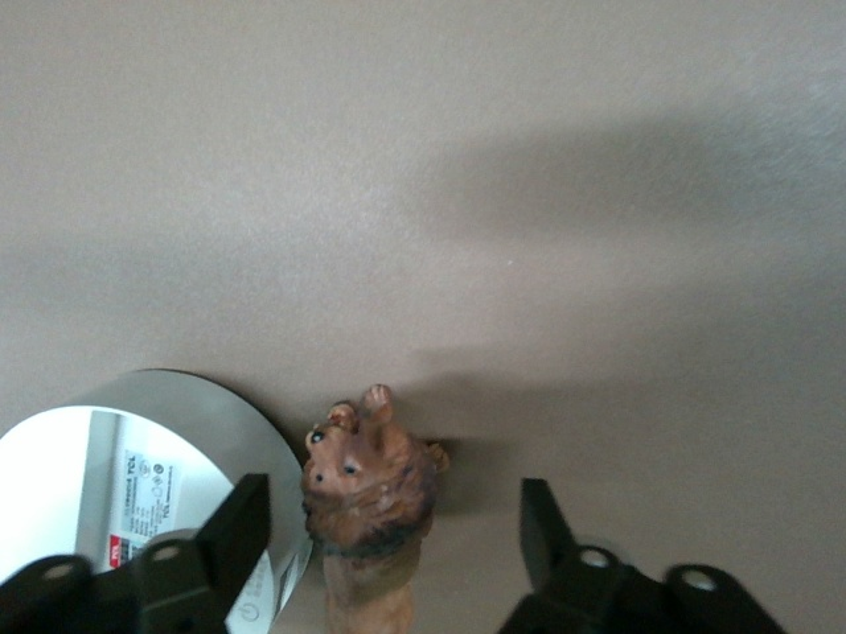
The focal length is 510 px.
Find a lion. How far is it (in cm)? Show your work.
Position in the image: (368, 489)
Edge pixels: (304, 509), (432, 509)
Apparent size = 432 - 304 = 128 px
Physical size ≈ 3.1 cm
Distance from the camera = focal length · physical size / apparent size = 510 · 3.1 / 128 = 12.4 cm
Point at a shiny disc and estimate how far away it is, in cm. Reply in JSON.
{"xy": [159, 449], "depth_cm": 17.1}
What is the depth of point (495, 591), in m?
0.198
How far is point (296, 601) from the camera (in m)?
0.215
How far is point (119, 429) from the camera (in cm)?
17.6
